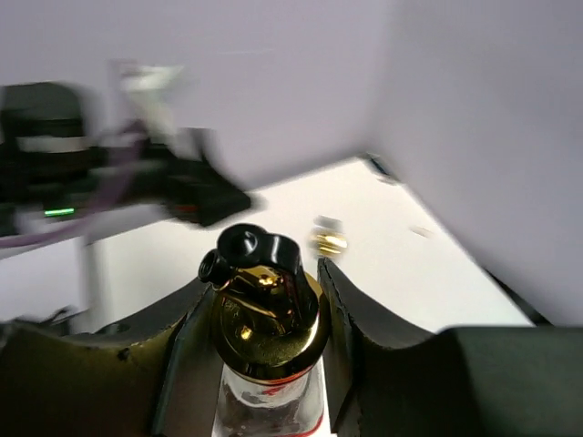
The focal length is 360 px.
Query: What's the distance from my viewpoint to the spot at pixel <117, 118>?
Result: 63.6 centimeters or so.
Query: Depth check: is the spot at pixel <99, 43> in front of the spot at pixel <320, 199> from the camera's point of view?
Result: Yes
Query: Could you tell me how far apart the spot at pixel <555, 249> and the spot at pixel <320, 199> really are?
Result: Best guess: 45.7 centimeters.
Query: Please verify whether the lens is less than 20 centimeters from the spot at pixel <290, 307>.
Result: Yes
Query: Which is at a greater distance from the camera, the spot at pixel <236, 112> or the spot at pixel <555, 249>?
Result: The spot at pixel <236, 112> is the farther one.
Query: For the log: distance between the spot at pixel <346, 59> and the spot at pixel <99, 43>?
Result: Around 48.7 centimeters.
